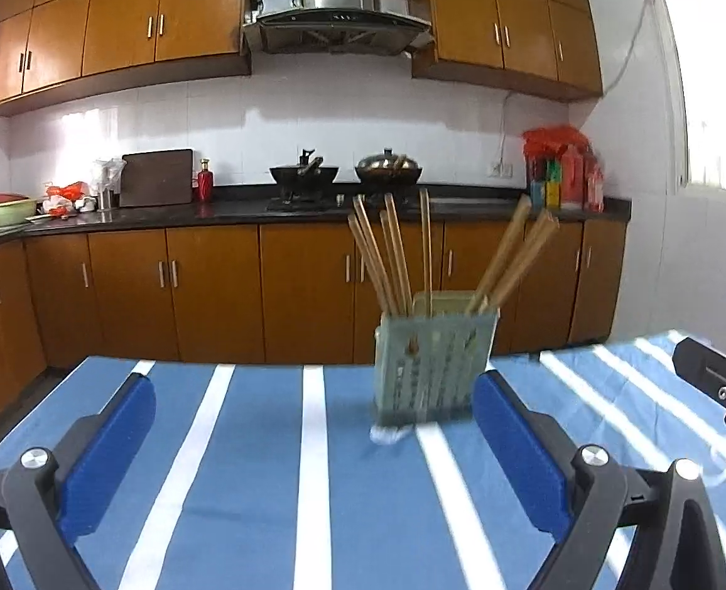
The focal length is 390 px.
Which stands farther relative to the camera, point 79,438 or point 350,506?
point 350,506

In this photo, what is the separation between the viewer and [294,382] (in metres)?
0.523

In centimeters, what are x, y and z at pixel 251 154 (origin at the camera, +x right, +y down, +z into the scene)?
(-57.1, -73.0, 185.9)

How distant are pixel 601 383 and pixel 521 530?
338 mm

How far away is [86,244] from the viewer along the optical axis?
1.306 m

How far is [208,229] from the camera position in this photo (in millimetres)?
1395

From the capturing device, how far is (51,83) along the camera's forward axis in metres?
1.203

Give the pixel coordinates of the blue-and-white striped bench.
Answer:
[254,520]

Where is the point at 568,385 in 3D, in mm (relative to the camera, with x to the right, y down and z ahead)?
(314, 139, 516)

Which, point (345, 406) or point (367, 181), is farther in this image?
point (367, 181)

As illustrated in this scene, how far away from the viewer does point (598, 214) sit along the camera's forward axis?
5.620ft

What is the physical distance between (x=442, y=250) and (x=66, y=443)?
5.253 feet

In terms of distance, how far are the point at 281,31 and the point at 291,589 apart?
1.877 meters

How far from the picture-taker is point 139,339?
4.840 feet

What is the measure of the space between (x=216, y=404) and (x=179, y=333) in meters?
1.200

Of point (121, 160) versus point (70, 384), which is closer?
point (70, 384)

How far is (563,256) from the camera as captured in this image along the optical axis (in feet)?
5.658

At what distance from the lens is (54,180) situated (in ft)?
5.432
